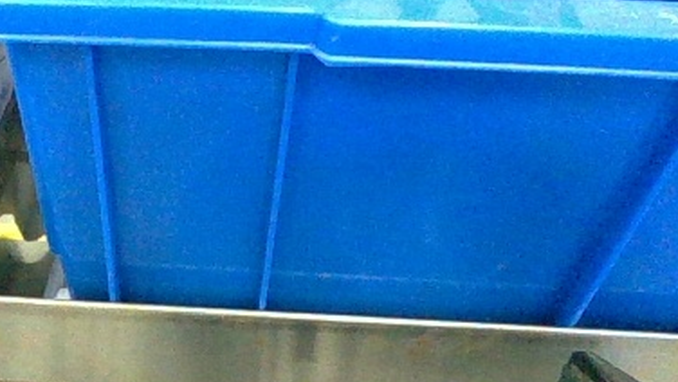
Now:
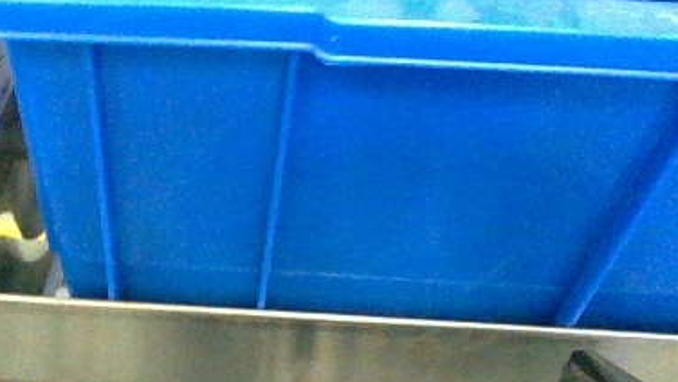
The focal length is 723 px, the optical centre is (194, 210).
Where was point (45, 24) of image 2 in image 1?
moved
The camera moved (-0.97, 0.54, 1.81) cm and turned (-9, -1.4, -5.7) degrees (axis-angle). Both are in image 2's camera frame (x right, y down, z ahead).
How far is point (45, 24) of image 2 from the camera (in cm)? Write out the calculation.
Match in image 1: it moved, so can't triangulate
Estimated depth ≈ 21.5 cm
